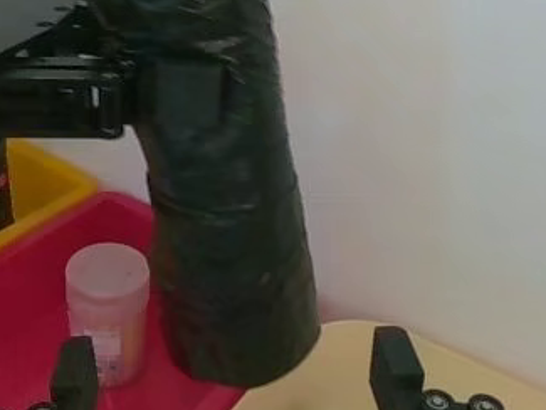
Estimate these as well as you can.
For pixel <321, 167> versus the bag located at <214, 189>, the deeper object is pixel <321, 167>.
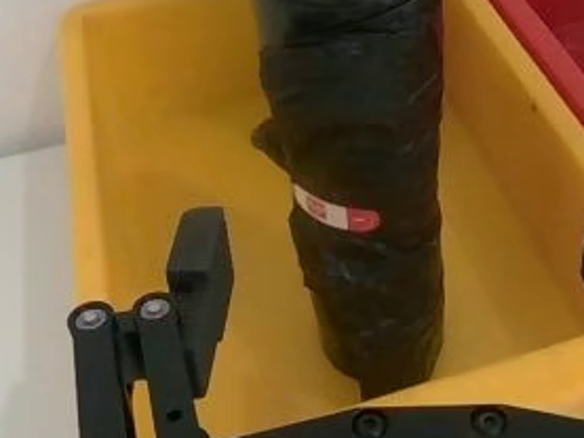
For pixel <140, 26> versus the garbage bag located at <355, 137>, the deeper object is pixel <140, 26>.
